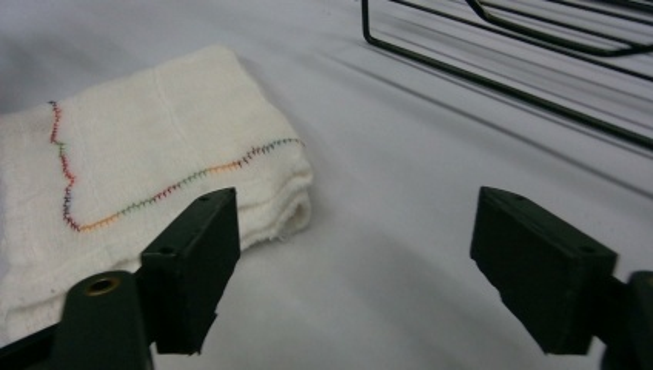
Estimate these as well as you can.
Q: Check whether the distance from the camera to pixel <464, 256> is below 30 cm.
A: yep
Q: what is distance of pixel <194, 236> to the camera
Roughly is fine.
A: 7 cm
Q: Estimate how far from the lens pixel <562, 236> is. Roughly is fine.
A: 7 cm
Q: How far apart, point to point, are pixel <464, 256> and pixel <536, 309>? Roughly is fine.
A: 7 cm
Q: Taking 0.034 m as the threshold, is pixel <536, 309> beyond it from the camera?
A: yep
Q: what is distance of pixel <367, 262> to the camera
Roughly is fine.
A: 14 cm
